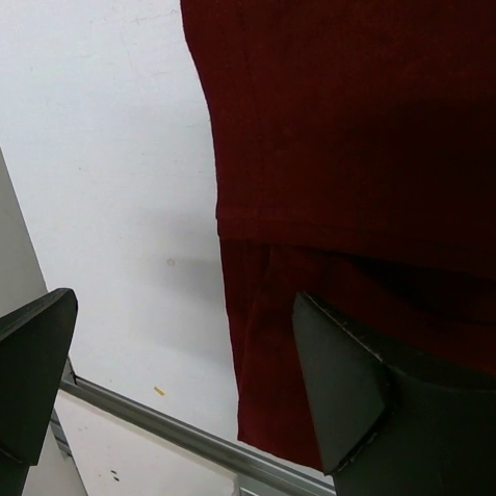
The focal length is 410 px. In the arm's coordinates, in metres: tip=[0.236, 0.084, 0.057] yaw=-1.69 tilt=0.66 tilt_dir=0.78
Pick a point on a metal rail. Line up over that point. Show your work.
Metal rail: at (184, 432)
Going straight down, the gripper lands at: (238, 249)
Error right in the picture ≈ -0.038 m
Error up in the picture ≈ -0.160 m
Picture right, in the arm's axes = (cos(yaw), sin(yaw)) = (cos(-1.69), sin(-1.69)) = (-0.119, -0.993)
Picture up, in the arm's axes = (-sin(yaw), cos(yaw)) = (0.993, -0.119)
Move = error right × picture right + error up × picture up = -0.038 × (-0.119, -0.993) + (-0.160) × (0.993, -0.119) = (-0.154, 0.057) m
Target = tip + move = (0.236, 0.084) + (-0.154, 0.057) = (0.082, 0.141) m
Length of the move = √((-0.154)² + 0.057²) = 0.164 m
Lined up before the move (within 0.02 m)? 0.164 ≥ 0.02, so no
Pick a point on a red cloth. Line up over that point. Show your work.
Red cloth: at (371, 156)
Going straight down, the gripper lands at: (238, 249)
Error right in the picture ≈ 0.049 m
Error up in the picture ≈ 0.050 m
Picture right, in the arm's axes = (cos(yaw), sin(yaw)) = (cos(-1.69), sin(-1.69)) = (-0.119, -0.993)
Picture up, in the arm's axes = (-sin(yaw), cos(yaw)) = (0.993, -0.119)
Move = error right × picture right + error up × picture up = 0.049 × (-0.119, -0.993) + 0.050 × (0.993, -0.119) = (0.044, -0.055) m
Target = tip + move = (0.236, 0.084) + (0.044, -0.055) = (0.280, 0.029) m
Length of the move = √(0.044² + (-0.055)²) = 0.070 m
Lined up before the move (within 0.02 m)? 0.070 ≥ 0.02, so no
